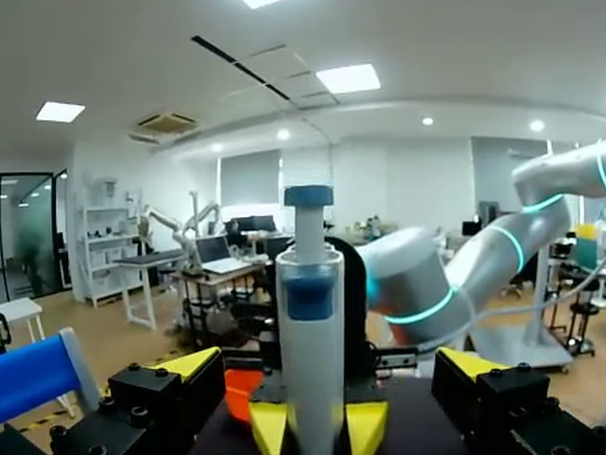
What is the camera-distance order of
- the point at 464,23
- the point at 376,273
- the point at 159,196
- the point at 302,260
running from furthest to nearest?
the point at 159,196, the point at 464,23, the point at 376,273, the point at 302,260

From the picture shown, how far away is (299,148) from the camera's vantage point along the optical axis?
5.680 metres

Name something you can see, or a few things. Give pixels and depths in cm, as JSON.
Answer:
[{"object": "pipette", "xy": [314, 340], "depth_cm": 9.5}]

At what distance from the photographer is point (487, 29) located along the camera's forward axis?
5.077 feet

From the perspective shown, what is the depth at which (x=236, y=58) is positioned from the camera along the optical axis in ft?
7.601

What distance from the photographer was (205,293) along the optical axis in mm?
2940

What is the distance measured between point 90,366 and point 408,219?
5016mm

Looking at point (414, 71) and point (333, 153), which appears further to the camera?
point (333, 153)

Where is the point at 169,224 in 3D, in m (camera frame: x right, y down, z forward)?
(-1.326, -0.042, 2.674)

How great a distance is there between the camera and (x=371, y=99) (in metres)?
3.455

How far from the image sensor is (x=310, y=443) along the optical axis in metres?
0.099

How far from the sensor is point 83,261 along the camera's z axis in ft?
11.619

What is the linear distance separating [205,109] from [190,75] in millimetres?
1049

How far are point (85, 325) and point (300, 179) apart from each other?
4.533 meters

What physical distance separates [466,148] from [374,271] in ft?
17.071

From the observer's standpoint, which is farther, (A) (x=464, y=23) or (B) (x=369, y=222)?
(B) (x=369, y=222)

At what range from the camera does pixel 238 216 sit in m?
6.286

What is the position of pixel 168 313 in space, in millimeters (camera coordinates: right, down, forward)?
(-1715, 1051, 3268)
